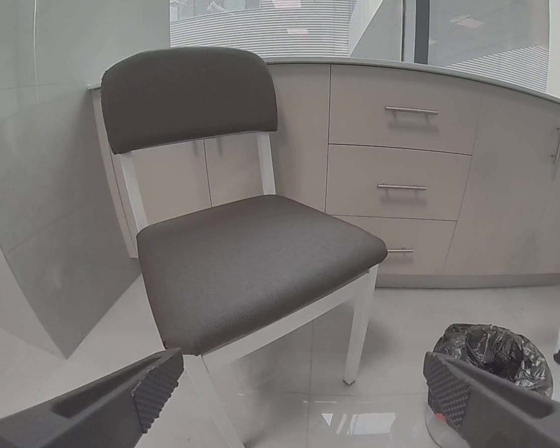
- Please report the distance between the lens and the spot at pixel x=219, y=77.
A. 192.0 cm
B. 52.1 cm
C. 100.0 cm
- B
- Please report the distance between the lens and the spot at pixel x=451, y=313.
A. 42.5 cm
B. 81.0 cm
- B
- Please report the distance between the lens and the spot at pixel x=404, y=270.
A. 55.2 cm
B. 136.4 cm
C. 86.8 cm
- C
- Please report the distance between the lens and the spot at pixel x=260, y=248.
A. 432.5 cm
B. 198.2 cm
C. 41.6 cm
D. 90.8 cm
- C
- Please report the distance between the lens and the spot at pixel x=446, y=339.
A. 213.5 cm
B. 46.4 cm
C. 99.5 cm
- B
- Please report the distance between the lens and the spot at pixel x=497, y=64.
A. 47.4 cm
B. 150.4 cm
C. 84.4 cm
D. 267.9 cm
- C
